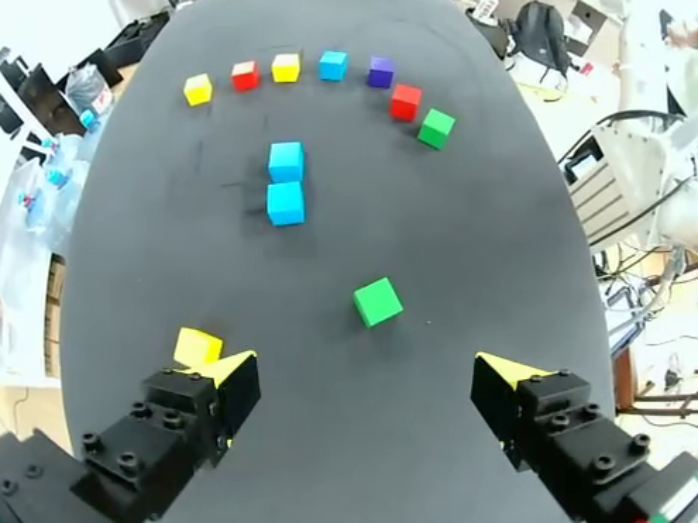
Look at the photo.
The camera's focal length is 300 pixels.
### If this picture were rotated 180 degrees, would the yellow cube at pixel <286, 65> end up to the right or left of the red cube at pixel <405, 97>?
Right.

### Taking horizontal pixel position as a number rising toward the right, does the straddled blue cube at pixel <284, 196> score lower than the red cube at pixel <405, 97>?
Yes.

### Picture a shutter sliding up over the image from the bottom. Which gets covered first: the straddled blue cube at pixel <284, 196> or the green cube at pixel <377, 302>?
The green cube.

